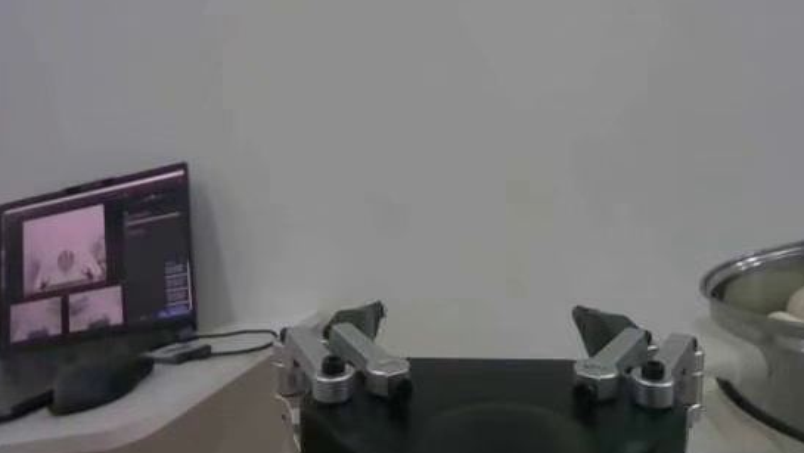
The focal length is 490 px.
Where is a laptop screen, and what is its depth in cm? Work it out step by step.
Pixel: (92, 248)
Opposite edges: (81, 184), (105, 337)
Apparent span = √((105 - 81)² + (337 - 184)²) = 155 px
Real span ≈ 24.9 cm
Distance = focal length · real span / apparent span = 490 · 24.9 / 155 = 78.7 cm
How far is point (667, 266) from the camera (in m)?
0.634
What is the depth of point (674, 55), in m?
0.629
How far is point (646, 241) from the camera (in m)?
0.638
